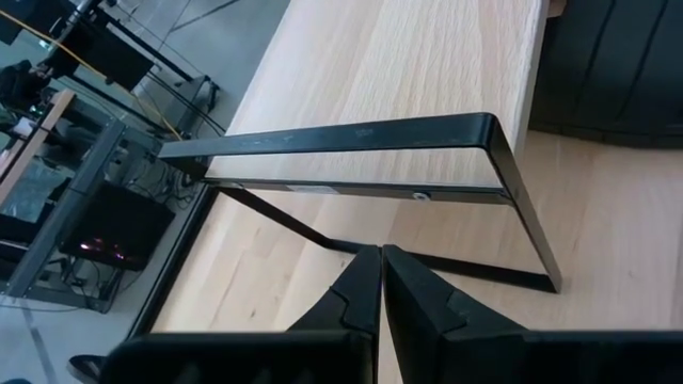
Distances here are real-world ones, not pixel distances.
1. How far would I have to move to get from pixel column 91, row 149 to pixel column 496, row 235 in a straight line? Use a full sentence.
The Euclidean distance from pixel column 91, row 149 to pixel column 496, row 235 measures 2829 millimeters.
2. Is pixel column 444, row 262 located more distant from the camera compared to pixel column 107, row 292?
Nope.
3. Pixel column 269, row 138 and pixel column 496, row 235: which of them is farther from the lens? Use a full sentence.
Depth comparison of pixel column 269, row 138 and pixel column 496, row 235: the farther is pixel column 496, row 235.
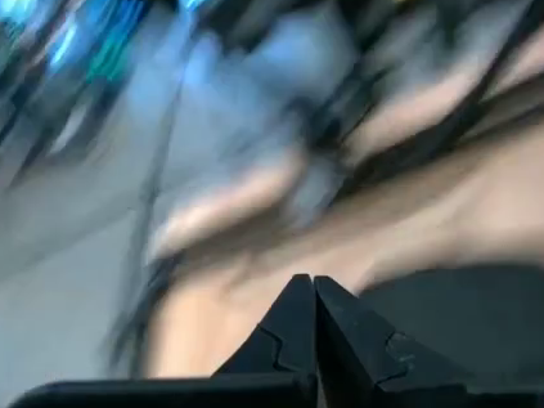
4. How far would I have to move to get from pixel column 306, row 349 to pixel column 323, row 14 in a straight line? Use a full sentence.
The Euclidean distance from pixel column 306, row 349 to pixel column 323, row 14 measures 360 millimeters.
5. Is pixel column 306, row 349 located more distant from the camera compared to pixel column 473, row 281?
Nope.
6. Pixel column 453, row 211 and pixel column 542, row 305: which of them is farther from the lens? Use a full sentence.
Depth comparison of pixel column 453, row 211 and pixel column 542, row 305: the farther is pixel column 453, row 211.
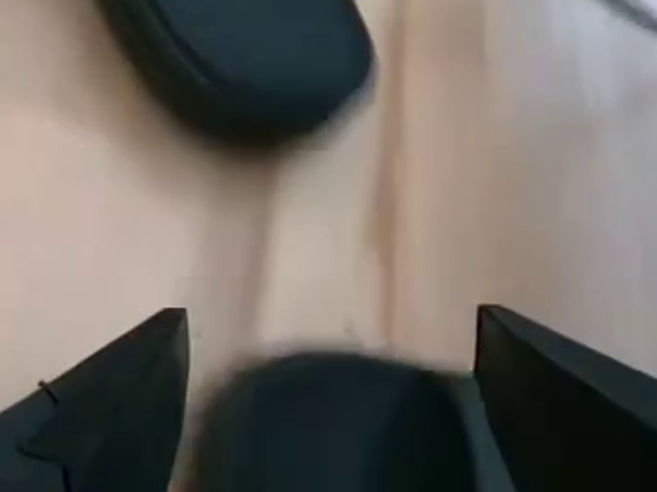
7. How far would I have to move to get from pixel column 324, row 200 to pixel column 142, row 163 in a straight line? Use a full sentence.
The Euclidean distance from pixel column 324, row 200 to pixel column 142, row 163 measures 64 millimeters.
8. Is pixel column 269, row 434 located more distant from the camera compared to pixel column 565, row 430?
Yep.
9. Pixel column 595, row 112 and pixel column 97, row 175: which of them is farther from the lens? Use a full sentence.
Depth comparison of pixel column 595, row 112 and pixel column 97, row 175: the farther is pixel column 595, row 112.
